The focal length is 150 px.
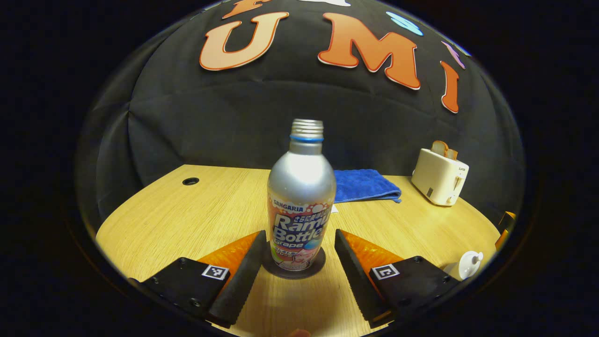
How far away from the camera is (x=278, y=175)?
109 millimetres

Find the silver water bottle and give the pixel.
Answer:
(302,196)

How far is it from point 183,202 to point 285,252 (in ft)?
1.07

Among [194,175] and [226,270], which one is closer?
[226,270]

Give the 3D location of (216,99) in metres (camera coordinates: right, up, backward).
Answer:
(-0.267, 0.261, -0.378)

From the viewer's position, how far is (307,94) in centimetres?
39.3

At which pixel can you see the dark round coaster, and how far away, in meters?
(295, 274), 0.152 meters

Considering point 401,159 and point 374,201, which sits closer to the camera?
point 374,201

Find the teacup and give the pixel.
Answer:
[468,264]

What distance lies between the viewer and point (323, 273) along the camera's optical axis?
0.548 feet

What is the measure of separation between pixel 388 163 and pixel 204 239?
616mm

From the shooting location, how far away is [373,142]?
45.4 cm

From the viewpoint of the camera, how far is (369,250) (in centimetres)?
9.8

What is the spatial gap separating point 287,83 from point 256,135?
0.694ft

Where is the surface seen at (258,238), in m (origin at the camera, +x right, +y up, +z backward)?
(-0.040, -0.076, -0.131)

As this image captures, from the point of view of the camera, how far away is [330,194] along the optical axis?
4.40 inches

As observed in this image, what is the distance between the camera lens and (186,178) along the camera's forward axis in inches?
15.95

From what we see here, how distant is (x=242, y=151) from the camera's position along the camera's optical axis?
0.48m

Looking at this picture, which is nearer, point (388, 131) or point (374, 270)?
point (374, 270)

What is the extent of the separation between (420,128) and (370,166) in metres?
0.29
